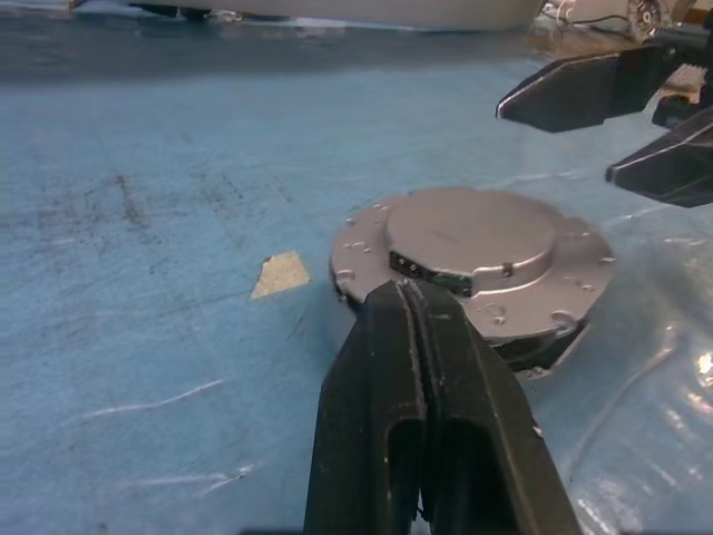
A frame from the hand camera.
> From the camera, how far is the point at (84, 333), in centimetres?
~15.6 centimetres
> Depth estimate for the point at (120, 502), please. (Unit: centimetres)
~11.7 centimetres
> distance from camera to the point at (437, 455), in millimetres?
~63 millimetres
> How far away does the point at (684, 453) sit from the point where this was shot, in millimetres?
~148 millimetres
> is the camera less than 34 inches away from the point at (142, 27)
yes
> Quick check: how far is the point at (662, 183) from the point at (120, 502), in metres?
~0.172 metres
